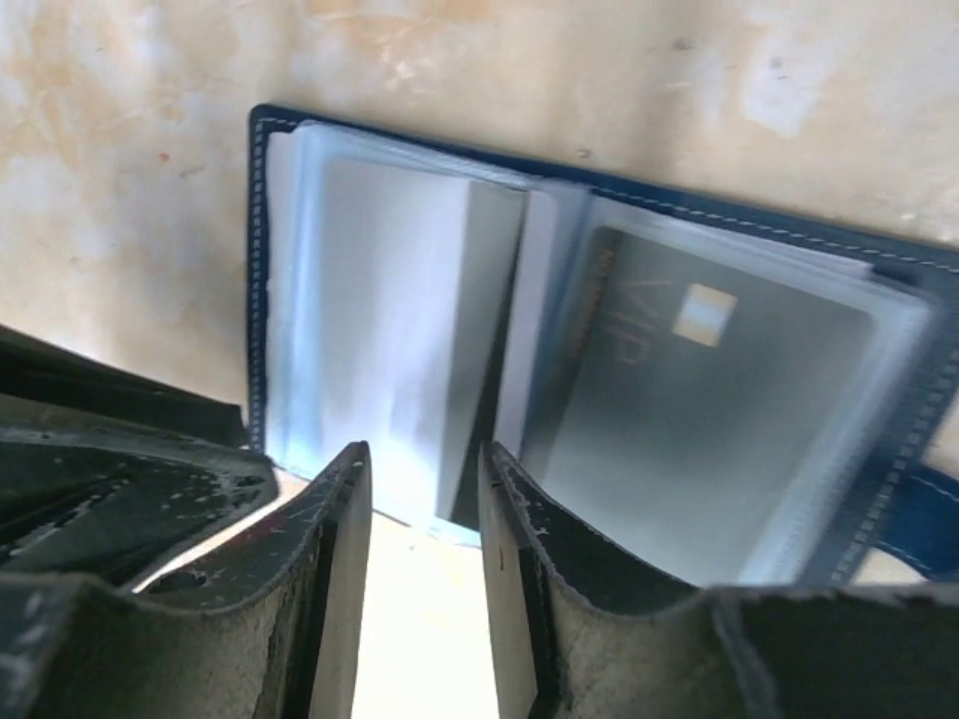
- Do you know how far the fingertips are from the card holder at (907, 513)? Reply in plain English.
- 99 mm away.
